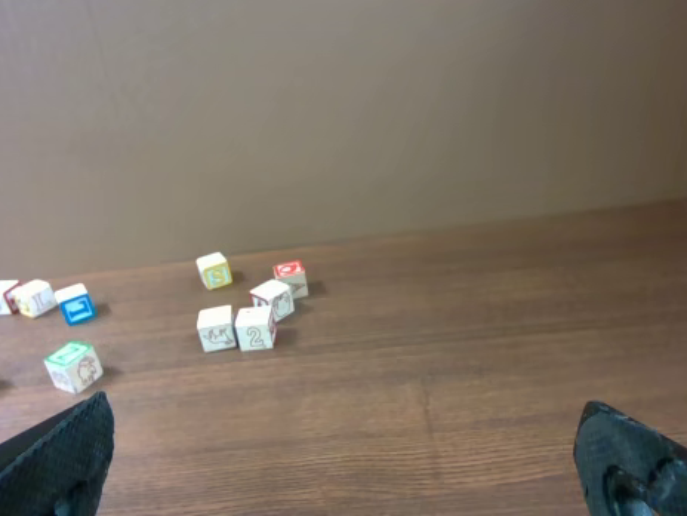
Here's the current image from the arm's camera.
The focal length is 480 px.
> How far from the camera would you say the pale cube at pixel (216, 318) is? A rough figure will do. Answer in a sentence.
The distance from the camera to the pale cube at pixel (216, 318) is 44 cm.
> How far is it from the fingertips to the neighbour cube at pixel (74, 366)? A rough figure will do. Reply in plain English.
Distance from the fingertips to the neighbour cube at pixel (74, 366): 39 cm.
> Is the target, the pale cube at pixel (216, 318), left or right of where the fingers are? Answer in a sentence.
Relative to my fingers, the pale cube at pixel (216, 318) is on my left.
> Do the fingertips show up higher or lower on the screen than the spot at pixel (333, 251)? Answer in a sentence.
In the picture, the fingertips appear lower than the spot at pixel (333, 251).
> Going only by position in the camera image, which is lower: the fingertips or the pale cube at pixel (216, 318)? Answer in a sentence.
In the camera image, the fingertips appear lower than the pale cube at pixel (216, 318).
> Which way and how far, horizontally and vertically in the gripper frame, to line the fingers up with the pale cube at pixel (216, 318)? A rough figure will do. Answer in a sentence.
To line the gripper up with the pale cube at pixel (216, 318) in its own frame, it should move 12 cm to the left and 17 cm down.
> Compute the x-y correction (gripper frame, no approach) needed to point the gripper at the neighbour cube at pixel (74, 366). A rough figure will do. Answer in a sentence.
The alignment correction needed for the neighbour cube at pixel (74, 366) in the gripper frame is 23 cm to the left and 19 cm down.
